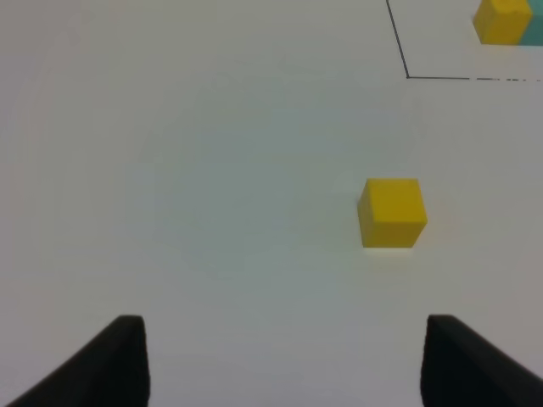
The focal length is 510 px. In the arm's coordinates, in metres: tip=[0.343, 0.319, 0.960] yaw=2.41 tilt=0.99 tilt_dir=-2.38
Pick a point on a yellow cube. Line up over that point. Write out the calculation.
Yellow cube: at (392, 212)
Going straight down, the gripper lands: below the image
Gap right in the image ≈ 0.102 m
Gap up in the image ≈ 0.156 m
Image right, in the arm's axes = (cos(yaw), sin(yaw)) = (cos(2.41), sin(2.41)) = (-0.744, 0.668)
Image up, in the arm's axes = (-sin(yaw), cos(yaw)) = (-0.668, -0.744)
Move = gap right × image right + gap up × image up = 0.102 × (-0.744, 0.668) + 0.156 × (-0.668, -0.744) = (-0.180, -0.048) m
Goal = tip + move = (0.343, 0.319) + (-0.180, -0.048) = (0.163, 0.271) m
Distance to move = √((-0.180)² + (-0.048)²) = 0.186 m
Lined up before moving (within 0.02 m)? 0.186 ≥ 0.02, so no
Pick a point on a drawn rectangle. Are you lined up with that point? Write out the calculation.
Drawn rectangle: at (408, 77)
Going straight down, the gripper lands: below the image
Gap right in the image ≈ 0.157 m
Gap up in the image ≈ 0.345 m
Image right, in the arm's axes = (cos(yaw), sin(yaw)) = (cos(2.41), sin(2.41)) = (-0.744, 0.668)
Image up, in the arm's axes = (-sin(yaw), cos(yaw)) = (-0.668, -0.744)
Move = gap right × image right + gap up × image up = 0.157 × (-0.744, 0.668) + 0.345 × (-0.668, -0.744) = (-0.347, -0.152) m
Goal = tip + move = (0.343, 0.319) + (-0.347, -0.152) = (-0.004, 0.167) m
Distance to move = √((-0.347)² + (-0.152)²) = 0.379 m
Lined up (within 0.02 m)? 0.379 ≥ 0.02, so no
